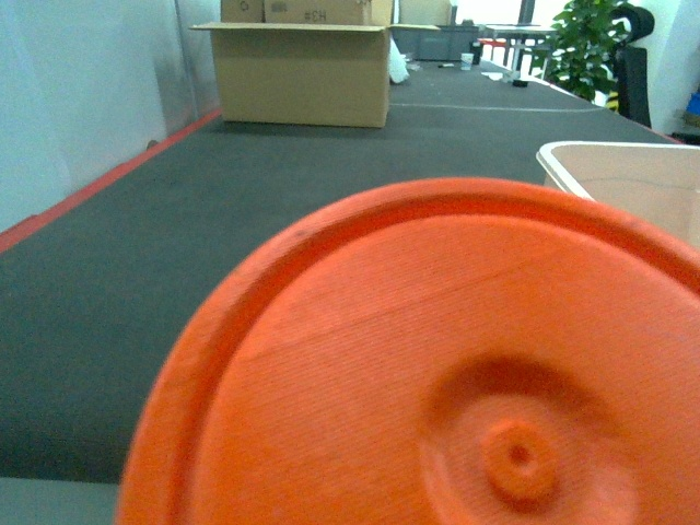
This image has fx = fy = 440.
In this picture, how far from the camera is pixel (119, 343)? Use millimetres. It's roughly 434 mm from the lens.
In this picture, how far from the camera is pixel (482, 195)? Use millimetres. It's roughly 84 mm from the lens.
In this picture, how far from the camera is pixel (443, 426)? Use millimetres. It's roughly 68 mm from the lens.
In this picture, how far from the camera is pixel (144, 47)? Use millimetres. It's roughly 1008 mm from the lens.
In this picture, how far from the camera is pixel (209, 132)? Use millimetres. It's roughly 1151 mm from the lens.
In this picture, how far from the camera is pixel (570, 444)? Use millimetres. It's roughly 66 mm from the lens.
